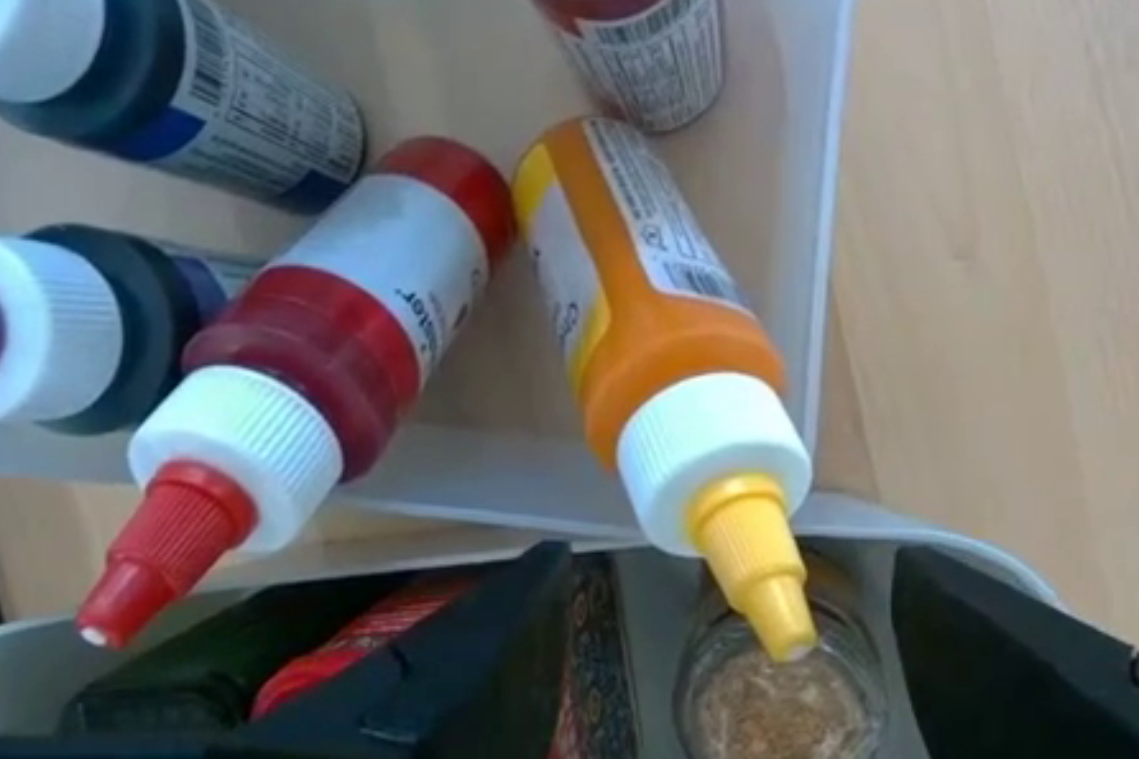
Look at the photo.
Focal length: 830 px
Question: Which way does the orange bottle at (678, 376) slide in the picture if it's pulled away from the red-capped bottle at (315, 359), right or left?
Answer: right

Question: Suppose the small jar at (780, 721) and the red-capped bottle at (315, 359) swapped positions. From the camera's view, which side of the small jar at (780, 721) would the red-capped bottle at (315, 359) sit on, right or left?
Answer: right

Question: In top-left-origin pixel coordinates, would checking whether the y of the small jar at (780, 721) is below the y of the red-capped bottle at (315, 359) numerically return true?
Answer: no

